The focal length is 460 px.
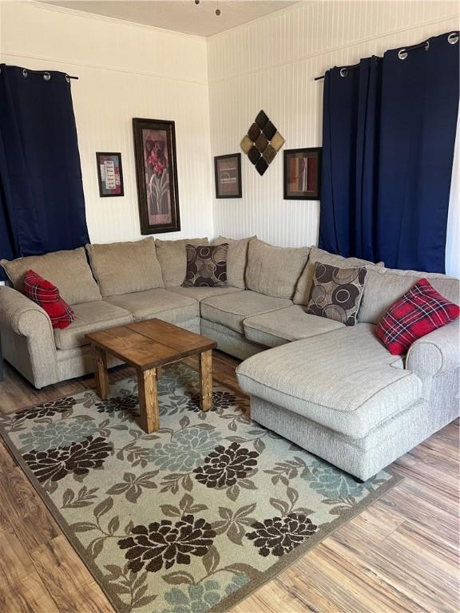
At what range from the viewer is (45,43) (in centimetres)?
385

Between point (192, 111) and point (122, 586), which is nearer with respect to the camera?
point (122, 586)

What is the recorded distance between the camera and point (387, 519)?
2.06 meters

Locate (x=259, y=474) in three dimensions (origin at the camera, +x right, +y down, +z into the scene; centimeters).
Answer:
(15, 87, 239)

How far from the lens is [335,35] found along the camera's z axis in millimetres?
3654

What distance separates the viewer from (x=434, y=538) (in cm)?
196

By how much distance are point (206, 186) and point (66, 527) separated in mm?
3901

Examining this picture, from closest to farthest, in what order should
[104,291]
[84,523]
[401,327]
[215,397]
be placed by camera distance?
[84,523], [401,327], [215,397], [104,291]

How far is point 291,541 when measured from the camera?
6.39 ft

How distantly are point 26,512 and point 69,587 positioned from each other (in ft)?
1.74

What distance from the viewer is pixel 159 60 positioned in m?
4.52

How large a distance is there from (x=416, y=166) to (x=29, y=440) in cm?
310

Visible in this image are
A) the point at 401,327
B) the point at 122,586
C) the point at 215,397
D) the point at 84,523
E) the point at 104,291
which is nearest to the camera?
the point at 122,586

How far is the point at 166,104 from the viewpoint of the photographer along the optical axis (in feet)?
15.3

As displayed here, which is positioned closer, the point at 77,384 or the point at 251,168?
the point at 77,384

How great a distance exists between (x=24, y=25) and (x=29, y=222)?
1.56 metres

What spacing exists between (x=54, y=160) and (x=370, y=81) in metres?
2.67

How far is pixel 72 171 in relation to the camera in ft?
13.5

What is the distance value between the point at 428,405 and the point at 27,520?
6.82 ft

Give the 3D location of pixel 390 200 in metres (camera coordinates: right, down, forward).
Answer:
(1.18, -0.78, 3.42)

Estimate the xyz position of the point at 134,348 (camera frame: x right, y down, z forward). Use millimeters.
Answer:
(-600, 264, 2910)

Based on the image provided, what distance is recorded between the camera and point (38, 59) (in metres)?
3.85

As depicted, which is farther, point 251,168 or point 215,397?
point 251,168
